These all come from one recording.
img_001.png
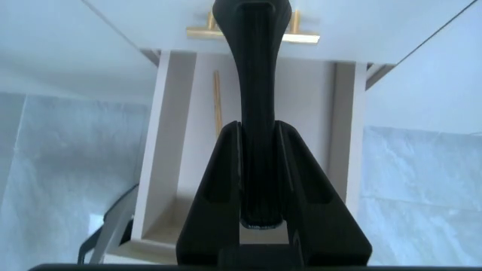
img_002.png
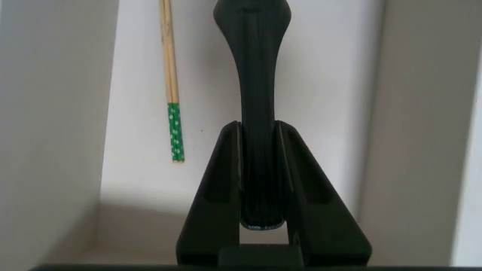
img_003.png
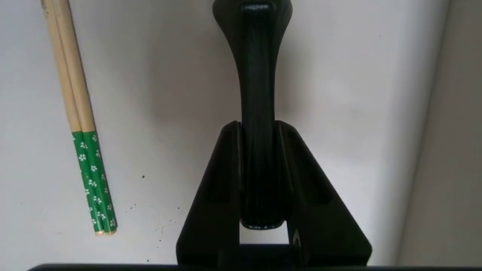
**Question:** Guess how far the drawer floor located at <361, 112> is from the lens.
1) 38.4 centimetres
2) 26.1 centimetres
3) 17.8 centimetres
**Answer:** 3) 17.8 centimetres

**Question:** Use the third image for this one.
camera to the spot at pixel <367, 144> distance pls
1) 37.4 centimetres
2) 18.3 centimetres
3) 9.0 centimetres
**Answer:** 2) 18.3 centimetres

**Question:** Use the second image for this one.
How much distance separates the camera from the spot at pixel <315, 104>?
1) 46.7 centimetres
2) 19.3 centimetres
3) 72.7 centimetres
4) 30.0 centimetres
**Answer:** 4) 30.0 centimetres

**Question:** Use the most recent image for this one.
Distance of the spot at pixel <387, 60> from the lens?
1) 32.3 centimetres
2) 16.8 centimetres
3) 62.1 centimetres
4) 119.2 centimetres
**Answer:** 2) 16.8 centimetres

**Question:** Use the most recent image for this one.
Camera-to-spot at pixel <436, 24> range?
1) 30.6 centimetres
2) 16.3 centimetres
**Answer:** 2) 16.3 centimetres

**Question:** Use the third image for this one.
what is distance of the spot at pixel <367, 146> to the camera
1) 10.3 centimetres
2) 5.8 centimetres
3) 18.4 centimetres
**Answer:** 3) 18.4 centimetres

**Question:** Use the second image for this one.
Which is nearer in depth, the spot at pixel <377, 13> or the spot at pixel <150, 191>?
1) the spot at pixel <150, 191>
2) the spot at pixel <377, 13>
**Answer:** 2) the spot at pixel <377, 13>

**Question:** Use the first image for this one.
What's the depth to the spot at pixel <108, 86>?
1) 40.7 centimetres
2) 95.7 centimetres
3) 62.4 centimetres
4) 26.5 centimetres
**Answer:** 3) 62.4 centimetres

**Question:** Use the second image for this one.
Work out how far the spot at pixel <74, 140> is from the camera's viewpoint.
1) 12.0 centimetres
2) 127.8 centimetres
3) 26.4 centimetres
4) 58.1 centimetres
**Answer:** 3) 26.4 centimetres

